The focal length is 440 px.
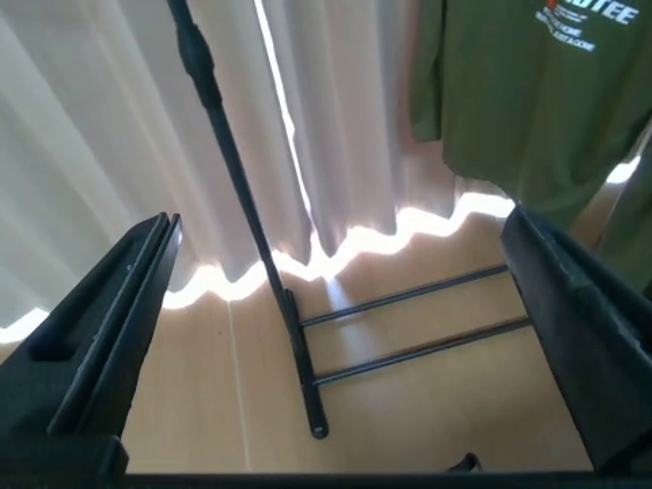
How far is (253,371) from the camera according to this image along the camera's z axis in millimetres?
1097

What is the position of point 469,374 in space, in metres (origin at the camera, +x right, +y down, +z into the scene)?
(0.331, 0.301, 1.036)

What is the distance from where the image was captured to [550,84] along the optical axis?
638 mm

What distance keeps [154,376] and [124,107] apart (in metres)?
0.70

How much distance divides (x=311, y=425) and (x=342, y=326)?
26.1 centimetres

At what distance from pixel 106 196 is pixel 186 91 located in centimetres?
29.9

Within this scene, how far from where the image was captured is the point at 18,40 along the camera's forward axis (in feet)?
2.06

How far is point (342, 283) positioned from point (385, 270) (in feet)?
0.40

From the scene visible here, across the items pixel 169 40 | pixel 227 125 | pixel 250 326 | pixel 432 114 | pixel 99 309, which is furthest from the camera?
pixel 250 326

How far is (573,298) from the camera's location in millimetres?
134

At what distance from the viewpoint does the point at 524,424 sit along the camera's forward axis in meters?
0.96

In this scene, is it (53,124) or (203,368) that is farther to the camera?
(203,368)

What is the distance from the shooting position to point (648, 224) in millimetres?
698

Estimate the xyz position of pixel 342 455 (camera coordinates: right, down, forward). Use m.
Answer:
(0.036, 0.461, 0.962)

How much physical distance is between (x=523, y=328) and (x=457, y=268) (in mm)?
223

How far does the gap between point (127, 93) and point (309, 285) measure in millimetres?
680

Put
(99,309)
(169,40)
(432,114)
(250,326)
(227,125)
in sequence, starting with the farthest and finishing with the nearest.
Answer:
(250,326), (432,114), (169,40), (227,125), (99,309)

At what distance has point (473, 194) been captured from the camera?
125.2 cm

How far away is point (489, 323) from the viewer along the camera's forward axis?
1.10m

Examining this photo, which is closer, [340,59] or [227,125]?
[227,125]

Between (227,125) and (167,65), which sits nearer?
(227,125)

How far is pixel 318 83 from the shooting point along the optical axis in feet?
2.73

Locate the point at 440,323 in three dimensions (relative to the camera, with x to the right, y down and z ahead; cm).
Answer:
(28.5, 19.8, 111.7)
